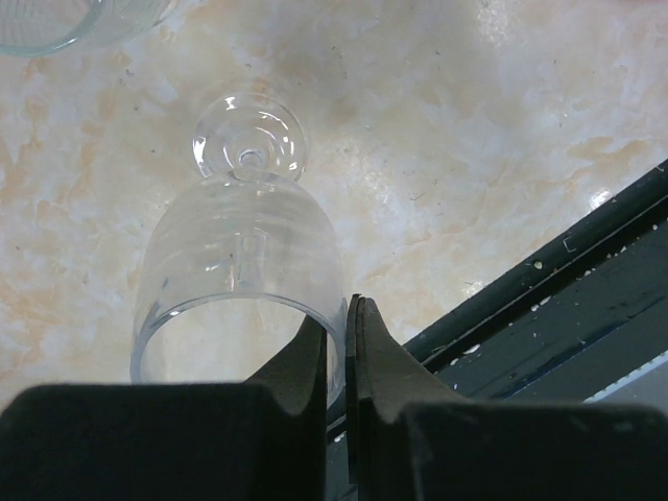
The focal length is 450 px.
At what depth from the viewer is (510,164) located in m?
0.292

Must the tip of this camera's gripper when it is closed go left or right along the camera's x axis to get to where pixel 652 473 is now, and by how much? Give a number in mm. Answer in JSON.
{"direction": "right", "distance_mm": 18}

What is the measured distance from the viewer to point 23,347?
33.7 centimetres

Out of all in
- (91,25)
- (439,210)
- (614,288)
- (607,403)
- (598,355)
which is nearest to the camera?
(607,403)

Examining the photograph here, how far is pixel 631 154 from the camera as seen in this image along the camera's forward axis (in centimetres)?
29.3

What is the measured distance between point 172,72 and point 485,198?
21.0 cm

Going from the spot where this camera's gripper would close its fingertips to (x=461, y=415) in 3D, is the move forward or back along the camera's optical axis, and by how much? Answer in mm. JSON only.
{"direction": "back", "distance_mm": 116}

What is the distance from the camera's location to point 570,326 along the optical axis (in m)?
0.352

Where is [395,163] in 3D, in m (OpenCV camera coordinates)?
(0.039, -0.056, 0.288)

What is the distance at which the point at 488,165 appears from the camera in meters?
0.292

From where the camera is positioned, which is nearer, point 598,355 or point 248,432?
point 248,432

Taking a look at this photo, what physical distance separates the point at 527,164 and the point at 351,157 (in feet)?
0.383

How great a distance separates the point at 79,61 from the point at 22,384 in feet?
0.831

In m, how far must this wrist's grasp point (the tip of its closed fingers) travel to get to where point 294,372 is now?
0.064

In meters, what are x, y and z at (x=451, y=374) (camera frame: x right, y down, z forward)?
(0.097, 0.102, 0.369)

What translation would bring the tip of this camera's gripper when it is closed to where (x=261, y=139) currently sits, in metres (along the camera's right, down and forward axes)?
(-0.048, -0.087, 0.128)

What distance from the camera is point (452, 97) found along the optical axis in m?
0.271

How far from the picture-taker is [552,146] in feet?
0.945

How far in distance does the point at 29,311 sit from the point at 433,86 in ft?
1.034

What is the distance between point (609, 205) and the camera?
31.3cm

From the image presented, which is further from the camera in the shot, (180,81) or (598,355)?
(598,355)

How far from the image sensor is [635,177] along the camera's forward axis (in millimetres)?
301

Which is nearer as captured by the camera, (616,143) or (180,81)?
(180,81)

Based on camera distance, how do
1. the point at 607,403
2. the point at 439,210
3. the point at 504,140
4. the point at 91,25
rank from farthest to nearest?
the point at 439,210 > the point at 504,140 > the point at 91,25 > the point at 607,403

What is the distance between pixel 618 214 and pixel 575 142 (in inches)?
2.89

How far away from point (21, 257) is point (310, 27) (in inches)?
9.47

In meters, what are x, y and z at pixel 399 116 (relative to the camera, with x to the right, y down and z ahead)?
(0.040, -0.082, 0.275)
